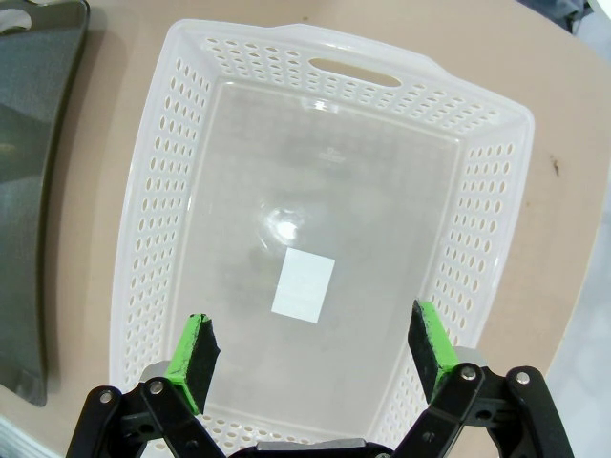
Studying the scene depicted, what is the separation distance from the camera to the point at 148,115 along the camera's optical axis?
0.549 ft

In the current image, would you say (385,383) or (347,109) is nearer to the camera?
(347,109)

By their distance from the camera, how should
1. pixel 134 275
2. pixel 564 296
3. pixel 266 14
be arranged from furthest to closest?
pixel 564 296
pixel 266 14
pixel 134 275

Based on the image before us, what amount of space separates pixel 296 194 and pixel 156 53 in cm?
16.1

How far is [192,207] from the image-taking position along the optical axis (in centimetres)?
24.7

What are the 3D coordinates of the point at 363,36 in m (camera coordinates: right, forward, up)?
(0.043, 0.229, 0.149)

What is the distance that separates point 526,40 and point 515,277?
0.208 m

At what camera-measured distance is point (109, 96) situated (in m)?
0.237

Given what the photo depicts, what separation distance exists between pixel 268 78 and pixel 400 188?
12.2 centimetres

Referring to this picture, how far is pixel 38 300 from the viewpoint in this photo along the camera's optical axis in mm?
249

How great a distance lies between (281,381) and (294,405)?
0.027 meters

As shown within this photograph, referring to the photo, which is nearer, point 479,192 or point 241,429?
point 479,192

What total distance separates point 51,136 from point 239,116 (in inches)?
6.43

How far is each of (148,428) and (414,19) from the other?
0.977 feet

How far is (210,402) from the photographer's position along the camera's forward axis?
270 mm

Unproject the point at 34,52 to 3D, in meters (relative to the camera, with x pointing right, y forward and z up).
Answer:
(-0.258, 0.222, 0.174)

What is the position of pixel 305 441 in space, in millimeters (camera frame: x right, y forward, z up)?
(-1, 273, -183)

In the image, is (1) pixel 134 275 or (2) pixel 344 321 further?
(2) pixel 344 321

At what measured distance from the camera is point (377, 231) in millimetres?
249

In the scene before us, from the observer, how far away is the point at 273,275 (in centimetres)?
25.3

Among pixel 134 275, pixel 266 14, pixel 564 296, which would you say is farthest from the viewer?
pixel 564 296

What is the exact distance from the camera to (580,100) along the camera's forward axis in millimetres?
232

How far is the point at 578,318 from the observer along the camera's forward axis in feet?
0.846
